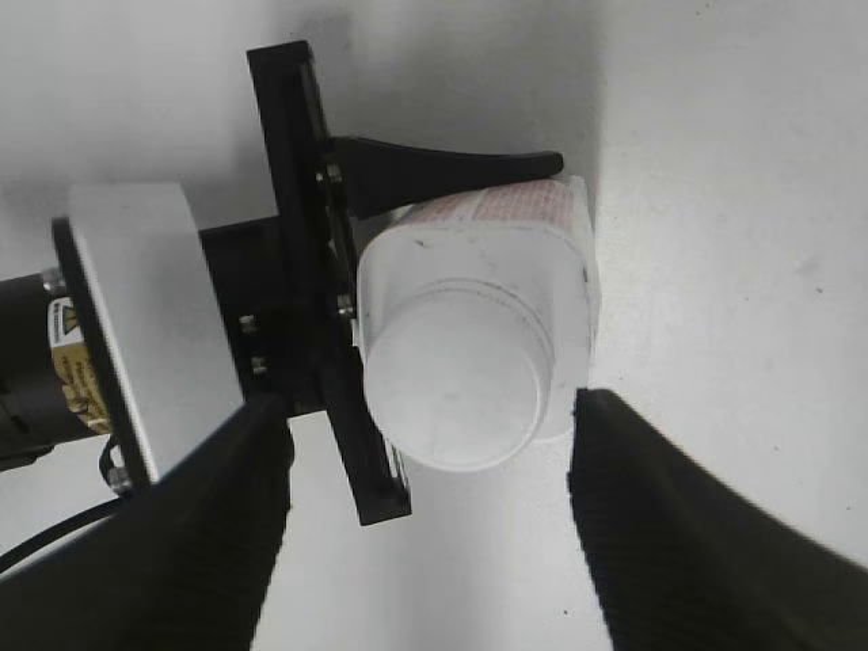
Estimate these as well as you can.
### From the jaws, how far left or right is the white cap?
0.6 cm right, more or less.

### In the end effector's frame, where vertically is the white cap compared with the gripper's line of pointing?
Shift 1.0 cm up to line up.

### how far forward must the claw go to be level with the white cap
About 1.1 cm, forward only.

